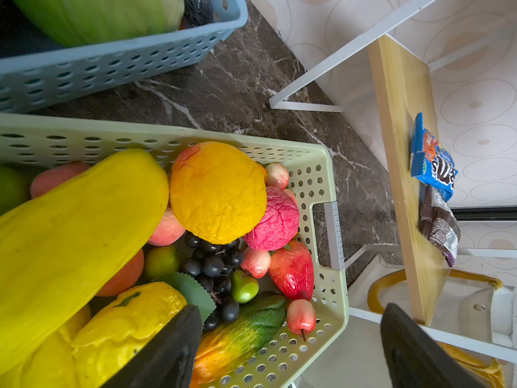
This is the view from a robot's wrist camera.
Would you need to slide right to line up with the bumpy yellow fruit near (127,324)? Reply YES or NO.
NO
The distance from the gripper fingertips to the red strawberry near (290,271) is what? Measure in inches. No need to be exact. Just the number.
6
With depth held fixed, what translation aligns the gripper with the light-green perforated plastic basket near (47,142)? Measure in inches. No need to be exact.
5 left; 2 up
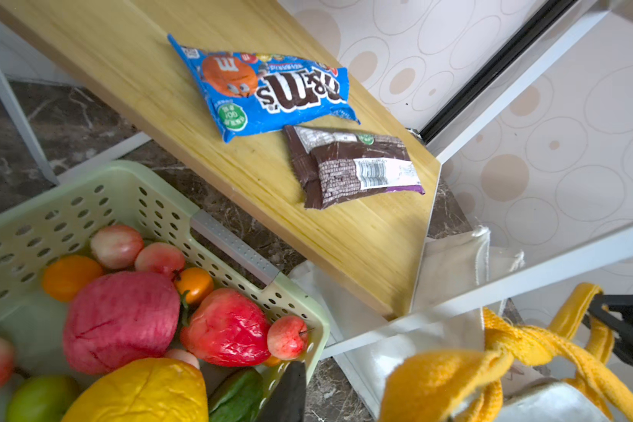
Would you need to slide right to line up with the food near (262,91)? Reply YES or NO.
NO
